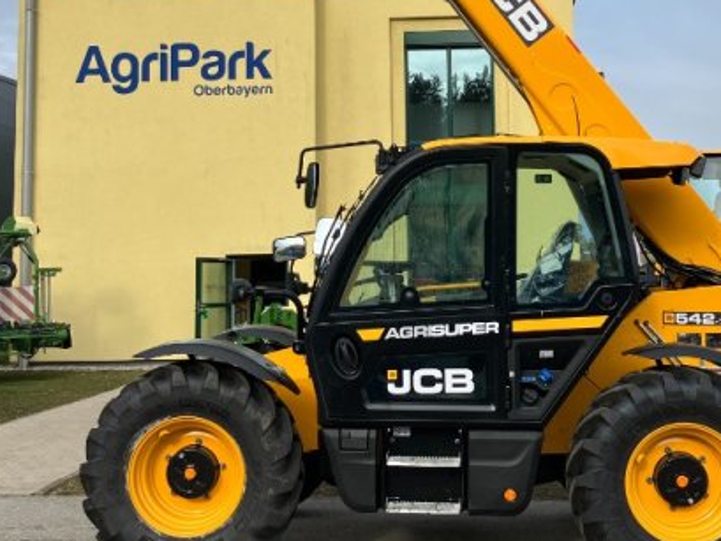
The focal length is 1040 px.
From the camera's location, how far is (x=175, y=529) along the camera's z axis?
214 inches

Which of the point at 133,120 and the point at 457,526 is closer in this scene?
the point at 457,526

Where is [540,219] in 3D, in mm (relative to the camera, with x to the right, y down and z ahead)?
(940, -268, 5415)

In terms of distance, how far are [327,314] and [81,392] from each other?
9.91 meters

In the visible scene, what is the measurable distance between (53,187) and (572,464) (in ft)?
50.7

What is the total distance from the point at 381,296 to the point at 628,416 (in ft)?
4.46

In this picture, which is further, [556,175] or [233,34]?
[233,34]

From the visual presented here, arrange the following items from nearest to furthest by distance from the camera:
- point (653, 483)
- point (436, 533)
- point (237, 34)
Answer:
point (653, 483) < point (436, 533) < point (237, 34)

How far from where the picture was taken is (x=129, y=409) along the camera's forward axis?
545 centimetres

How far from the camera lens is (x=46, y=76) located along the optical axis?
61.7 ft

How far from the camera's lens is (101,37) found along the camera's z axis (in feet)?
61.3

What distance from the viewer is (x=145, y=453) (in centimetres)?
546

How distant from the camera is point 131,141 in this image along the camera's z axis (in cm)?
1880

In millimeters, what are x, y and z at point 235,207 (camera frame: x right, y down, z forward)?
(-2224, -1144, 18710)

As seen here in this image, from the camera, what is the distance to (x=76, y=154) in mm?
18860

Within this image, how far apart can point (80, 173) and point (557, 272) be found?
1487cm

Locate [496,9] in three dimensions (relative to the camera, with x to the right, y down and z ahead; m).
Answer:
(0.87, -1.66, 6.51)

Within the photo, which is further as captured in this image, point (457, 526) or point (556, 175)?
point (457, 526)

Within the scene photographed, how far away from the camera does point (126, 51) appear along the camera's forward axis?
735 inches

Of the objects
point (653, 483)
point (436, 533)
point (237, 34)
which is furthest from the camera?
point (237, 34)

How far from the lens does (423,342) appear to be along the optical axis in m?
5.35

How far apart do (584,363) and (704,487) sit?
810 mm

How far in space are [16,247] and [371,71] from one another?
6883mm
